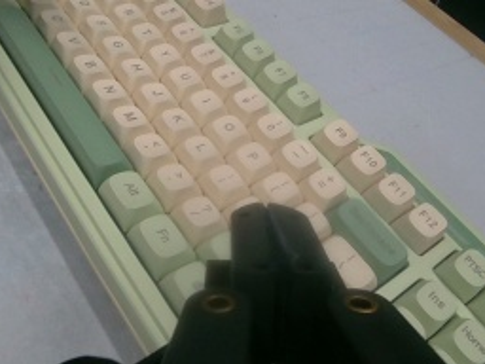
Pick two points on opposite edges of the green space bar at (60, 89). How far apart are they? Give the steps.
Actual size ~ 1.8 cm
Opposite edges: (40, 103), (73, 81)
Size in the image = sqrt((73 - 40)**2 + (103 - 81)**2) = 40 px
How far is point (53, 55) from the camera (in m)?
0.193
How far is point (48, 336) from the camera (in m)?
0.149
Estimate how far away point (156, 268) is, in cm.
14.7
